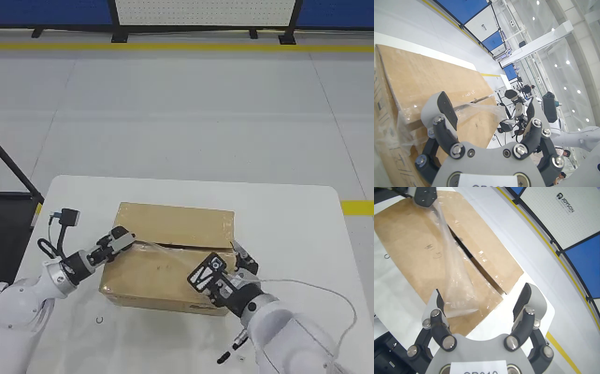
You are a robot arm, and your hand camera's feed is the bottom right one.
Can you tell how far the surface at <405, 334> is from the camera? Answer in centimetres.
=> 24.4 centimetres
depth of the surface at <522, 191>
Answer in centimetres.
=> 152.7 centimetres
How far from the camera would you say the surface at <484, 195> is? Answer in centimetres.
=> 146.9 centimetres
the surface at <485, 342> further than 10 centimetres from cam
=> nope
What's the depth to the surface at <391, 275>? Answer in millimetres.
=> 266 millimetres
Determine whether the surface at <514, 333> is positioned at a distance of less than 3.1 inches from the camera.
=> yep
